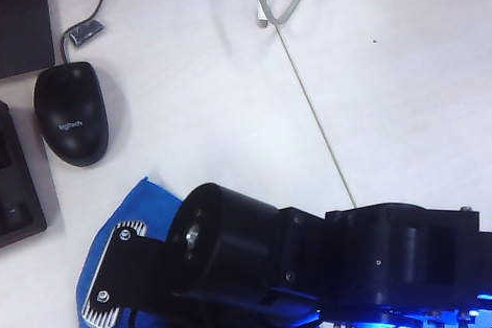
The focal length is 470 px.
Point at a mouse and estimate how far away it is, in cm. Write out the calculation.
Pixel: (71, 113)
Endpoints: (59, 65), (83, 166)
Span in pixels = sqrt((83 - 59)**2 + (166 - 65)**2) = 104 px
Physical span ~ 10.6 cm
Depth = focal length * physical span / span in pixels = 470 * 10.6 / 104 = 47.9 cm
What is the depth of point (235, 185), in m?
0.47
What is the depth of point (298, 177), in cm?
48.2
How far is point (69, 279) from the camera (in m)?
0.43
